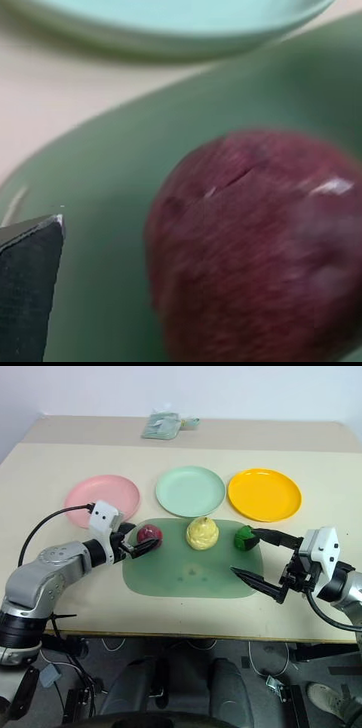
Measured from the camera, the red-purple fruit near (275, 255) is 8.7 centimeters away.
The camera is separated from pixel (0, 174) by 15.8 centimeters.
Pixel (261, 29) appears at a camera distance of 19.6 centimeters.
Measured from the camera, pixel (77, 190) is 15.6 centimeters away.
